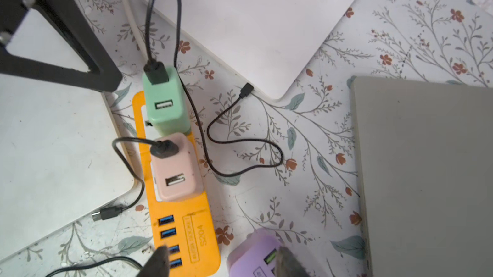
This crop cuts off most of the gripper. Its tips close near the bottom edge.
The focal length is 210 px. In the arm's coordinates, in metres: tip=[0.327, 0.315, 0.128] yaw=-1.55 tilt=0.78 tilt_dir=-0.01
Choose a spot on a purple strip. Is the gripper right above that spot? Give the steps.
Purple strip: pixel (257, 273)
Spot straight below the gripper: (220, 236)
Offset right in the image ≈ 0.029 m
Offset up in the image ≈ -0.023 m
Image right, in the arm's axes = (cos(yaw), sin(yaw)) = (cos(-1.55), sin(-1.55)) = (0.021, -1.000)
Image up, in the arm's axes = (-sin(yaw), cos(yaw)) = (1.000, 0.021)
Move = offset right × image right + offset up × image up = 0.029 × (0.021, -1.000) + (-0.023) × (1.000, 0.021) = (-0.022, -0.029) m
Goal = tip + move = (0.327, 0.315) + (-0.022, -0.029) = (0.305, 0.286) m
Distance to move = √((-0.022)² + (-0.029)²) = 0.036 m
Lined up (within 0.02 m)? 0.036 ≥ 0.02, so no
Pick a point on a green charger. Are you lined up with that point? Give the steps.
Green charger: pixel (165, 108)
Spot straight below the gripper: (220, 236)
Offset right in the image ≈ -0.040 m
Offset up in the image ≈ 0.084 m
Image right, in the arm's axes = (cos(yaw), sin(yaw)) = (cos(-1.55), sin(-1.55)) = (0.021, -1.000)
Image up, in the arm's axes = (-sin(yaw), cos(yaw)) = (1.000, 0.021)
Move = offset right × image right + offset up × image up = -0.040 × (0.021, -1.000) + 0.084 × (1.000, 0.021) = (0.083, 0.042) m
Goal = tip + move = (0.327, 0.315) + (0.083, 0.042) = (0.410, 0.357) m
Distance to move = √(0.083² + 0.042²) = 0.093 m
Lined up (within 0.02 m)? 0.093 ≥ 0.02, so no
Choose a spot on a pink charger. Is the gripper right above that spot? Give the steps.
Pink charger: pixel (175, 167)
Spot straight below the gripper: (220, 236)
Offset right in the image ≈ -0.031 m
Offset up in the image ≈ 0.045 m
Image right, in the arm's axes = (cos(yaw), sin(yaw)) = (cos(-1.55), sin(-1.55)) = (0.021, -1.000)
Image up, in the arm's axes = (-sin(yaw), cos(yaw)) = (1.000, 0.021)
Move = offset right × image right + offset up × image up = -0.031 × (0.021, -1.000) + 0.045 × (1.000, 0.021) = (0.044, 0.032) m
Goal = tip + move = (0.327, 0.315) + (0.044, 0.032) = (0.371, 0.347) m
Distance to move = √(0.044² + 0.032²) = 0.054 m
Lined up (within 0.02 m)? 0.054 ≥ 0.02, so no
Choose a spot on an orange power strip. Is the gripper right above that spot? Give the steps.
Orange power strip: pixel (204, 216)
Spot straight below the gripper: (220, 236)
Offset right in the image ≈ -0.014 m
Offset up in the image ≈ 0.016 m
Image right, in the arm's axes = (cos(yaw), sin(yaw)) = (cos(-1.55), sin(-1.55)) = (0.021, -1.000)
Image up, in the arm's axes = (-sin(yaw), cos(yaw)) = (1.000, 0.021)
Move = offset right × image right + offset up × image up = -0.014 × (0.021, -1.000) + 0.016 × (1.000, 0.021) = (0.016, 0.014) m
Goal = tip + move = (0.327, 0.315) + (0.016, 0.014) = (0.343, 0.329) m
Distance to move = √(0.016² + 0.014²) = 0.021 m
Lined up (within 0.02 m)? 0.021 ≥ 0.02, so no
